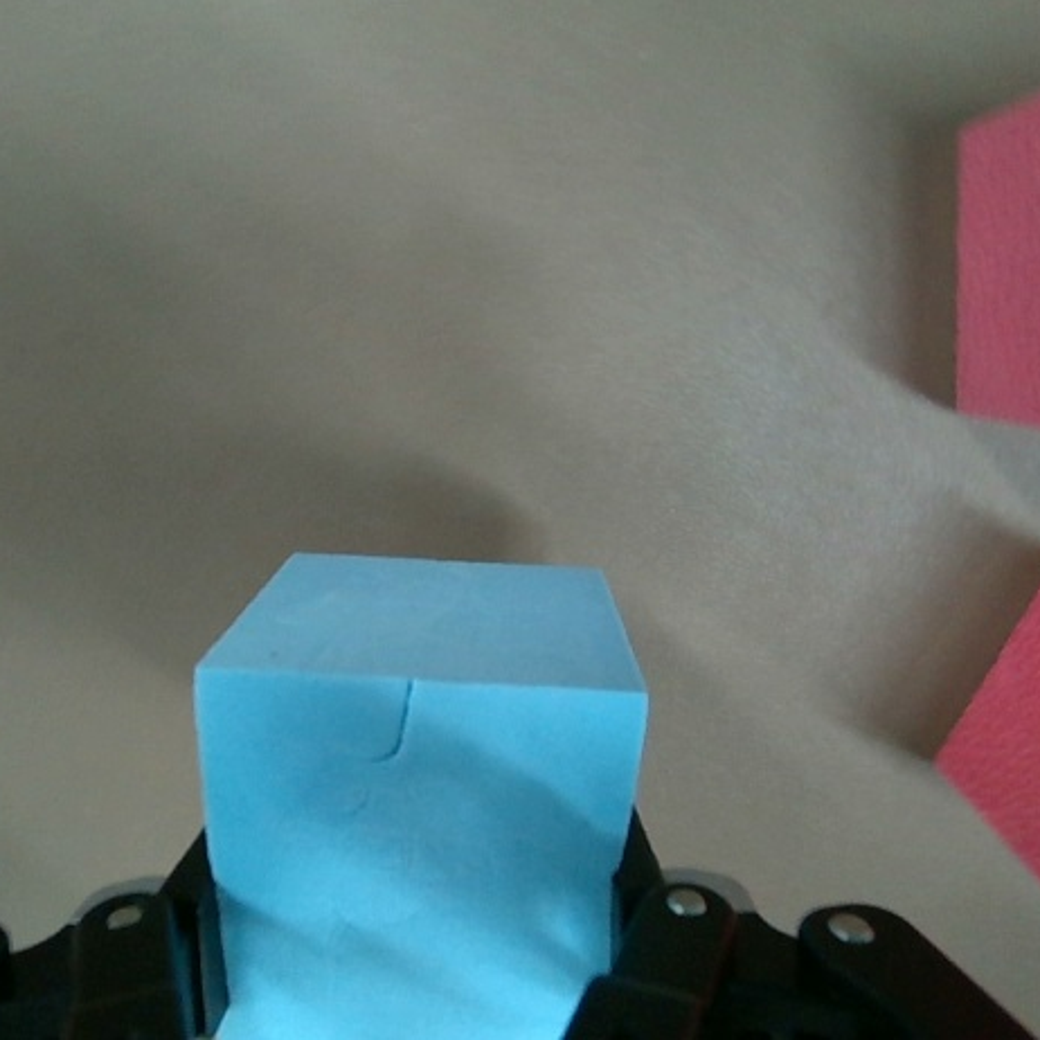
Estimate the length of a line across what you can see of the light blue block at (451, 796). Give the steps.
Real span ≈ 5.6 cm
Opposite edges: (205, 796), (633, 796)
Span in pixels = 633 − 205 = 428 px
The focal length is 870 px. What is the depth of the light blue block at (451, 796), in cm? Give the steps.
Distance = focal length × real span / span in pixels = 870 × 5.6 / 428 = 11.4 cm
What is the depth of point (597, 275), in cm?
19.1
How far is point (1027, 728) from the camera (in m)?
0.187
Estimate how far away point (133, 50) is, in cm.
18.5
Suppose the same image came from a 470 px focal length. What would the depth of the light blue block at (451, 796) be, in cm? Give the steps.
Distance = focal length × real span / span in pixels = 470 × 5.6 / 428 = 6.1 cm
